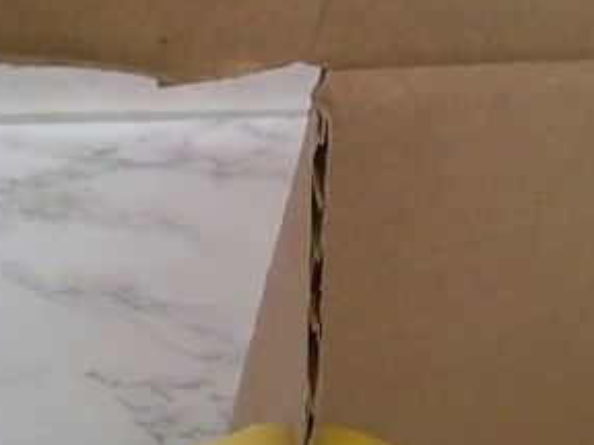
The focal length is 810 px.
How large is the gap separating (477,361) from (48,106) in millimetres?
396

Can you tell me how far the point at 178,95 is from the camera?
1.688ft

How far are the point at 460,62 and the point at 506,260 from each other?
0.042 metres

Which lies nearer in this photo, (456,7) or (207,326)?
(456,7)

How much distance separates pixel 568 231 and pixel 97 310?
0.874 feet

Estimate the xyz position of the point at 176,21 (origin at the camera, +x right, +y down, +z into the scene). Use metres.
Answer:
(-0.011, -0.018, 0.073)

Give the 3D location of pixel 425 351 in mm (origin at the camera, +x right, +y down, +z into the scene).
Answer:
(21, 21, 133)

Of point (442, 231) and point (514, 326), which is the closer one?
point (442, 231)

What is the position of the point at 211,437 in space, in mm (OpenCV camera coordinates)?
(-34, 85, 318)

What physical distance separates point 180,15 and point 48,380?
0.280 m

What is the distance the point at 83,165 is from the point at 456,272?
347 millimetres

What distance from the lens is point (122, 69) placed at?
74 mm

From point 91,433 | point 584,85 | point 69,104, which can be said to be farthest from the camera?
point 69,104

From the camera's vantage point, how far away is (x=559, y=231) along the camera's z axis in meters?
0.129

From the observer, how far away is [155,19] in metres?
0.072

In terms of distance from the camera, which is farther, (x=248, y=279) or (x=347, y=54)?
(x=248, y=279)

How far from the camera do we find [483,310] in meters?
0.133

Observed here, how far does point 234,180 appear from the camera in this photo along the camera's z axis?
1.481ft

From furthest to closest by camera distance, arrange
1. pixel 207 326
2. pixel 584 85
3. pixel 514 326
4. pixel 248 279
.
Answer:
pixel 248 279 > pixel 207 326 > pixel 514 326 > pixel 584 85

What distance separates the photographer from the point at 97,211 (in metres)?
0.410

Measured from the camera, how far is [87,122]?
0.470m

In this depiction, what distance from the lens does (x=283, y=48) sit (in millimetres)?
81

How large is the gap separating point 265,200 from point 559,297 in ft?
1.001
